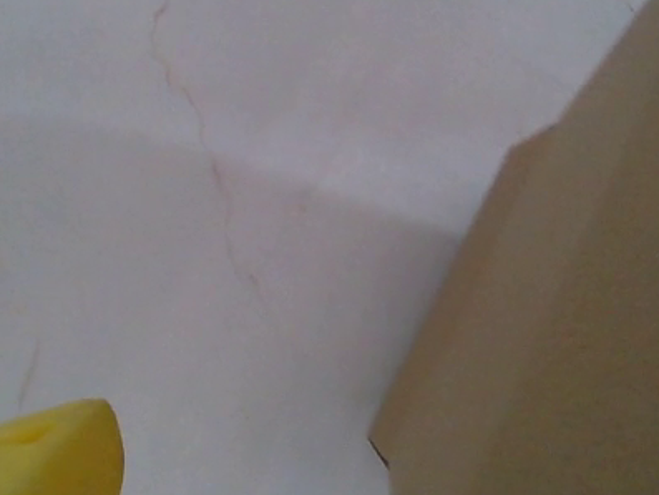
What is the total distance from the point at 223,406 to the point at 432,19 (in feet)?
0.776

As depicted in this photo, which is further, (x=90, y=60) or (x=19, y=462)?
(x=90, y=60)

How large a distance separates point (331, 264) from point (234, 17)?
15.0 centimetres

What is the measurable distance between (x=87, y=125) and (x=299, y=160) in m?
0.114

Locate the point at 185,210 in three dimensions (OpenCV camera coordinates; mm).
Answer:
(-74, -20, 336)

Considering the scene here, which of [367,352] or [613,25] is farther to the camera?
[613,25]

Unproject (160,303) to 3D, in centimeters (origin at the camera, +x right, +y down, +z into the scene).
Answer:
(-8.4, 2.7, 32.7)

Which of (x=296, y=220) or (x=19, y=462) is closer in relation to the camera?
(x=19, y=462)

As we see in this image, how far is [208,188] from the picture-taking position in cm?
33.9

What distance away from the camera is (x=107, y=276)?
1.077ft

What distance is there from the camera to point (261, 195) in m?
0.339

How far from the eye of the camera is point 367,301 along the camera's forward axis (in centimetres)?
33.1

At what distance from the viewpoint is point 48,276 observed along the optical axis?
1.073 ft

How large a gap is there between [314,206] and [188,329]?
0.088 m

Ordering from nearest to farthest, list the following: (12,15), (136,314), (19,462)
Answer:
(19,462), (136,314), (12,15)

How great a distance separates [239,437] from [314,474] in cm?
3.9

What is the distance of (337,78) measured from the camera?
353 mm

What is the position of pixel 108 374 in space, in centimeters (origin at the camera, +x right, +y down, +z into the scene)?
(-10.6, 6.0, 31.9)

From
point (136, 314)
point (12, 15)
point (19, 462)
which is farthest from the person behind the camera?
point (12, 15)

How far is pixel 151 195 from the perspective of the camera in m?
0.337

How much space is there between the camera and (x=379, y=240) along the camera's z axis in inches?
13.27

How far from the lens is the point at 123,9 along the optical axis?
0.357m

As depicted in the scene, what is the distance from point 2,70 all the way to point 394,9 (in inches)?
8.62
